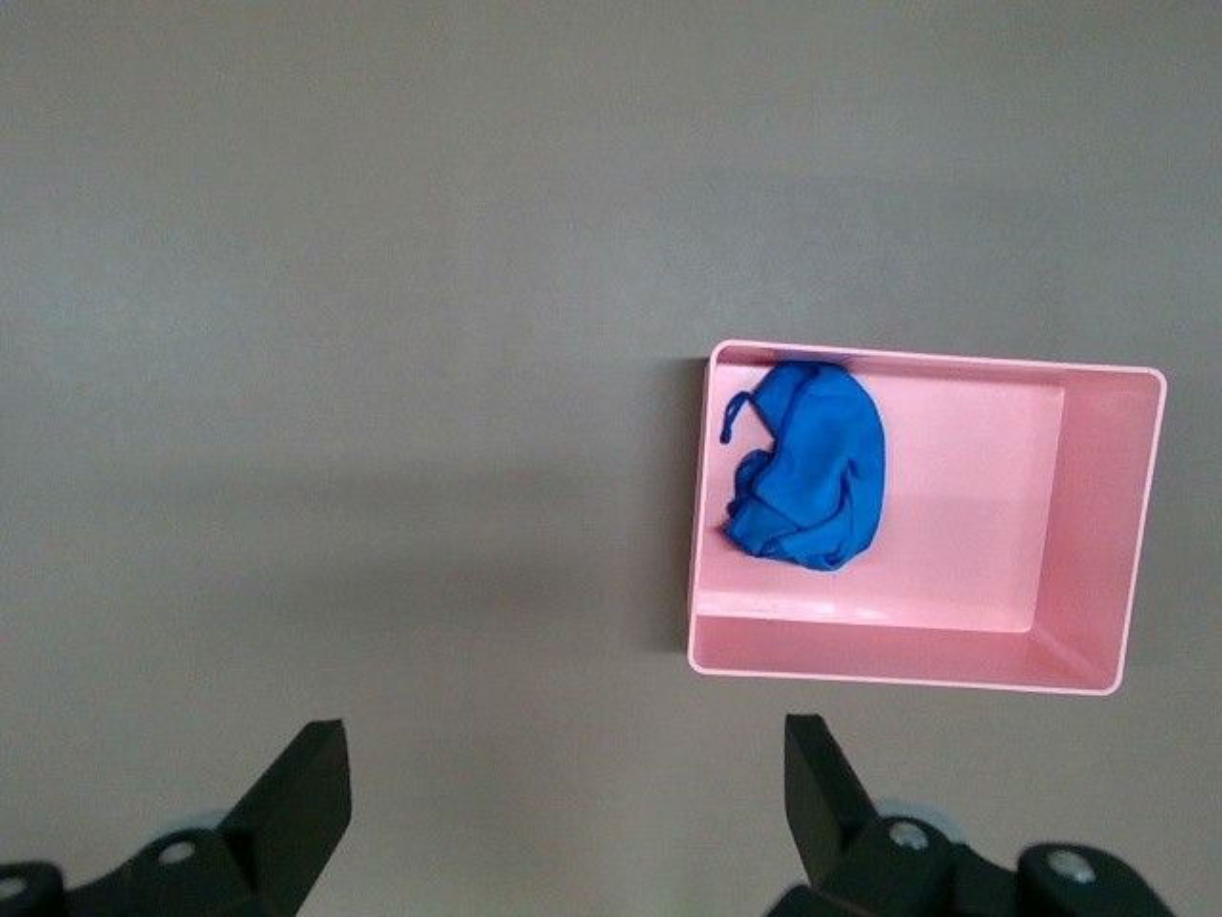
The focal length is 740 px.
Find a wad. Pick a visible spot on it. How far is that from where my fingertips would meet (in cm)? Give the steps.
Where the fingertips would meet: pixel (566, 730), depth ≈ 16.4 cm
Wad: pixel (812, 469), depth ≈ 58.9 cm
Forward = object depth - fingertip depth = 58.9 - 16.4 = 42.5 cm
Right of the fingertips ≈ 16.8 cm
Down from the fingertips ≈ -5.4 cm
Total distance = √(forward² + right² + down²) = √(42.5² + 16.8² + (-5.4)²) = 46.0 cm
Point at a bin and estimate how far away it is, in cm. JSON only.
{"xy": [1108, 516], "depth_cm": 56.0}
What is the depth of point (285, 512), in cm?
63.3
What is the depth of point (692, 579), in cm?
57.9
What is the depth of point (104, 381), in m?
0.619
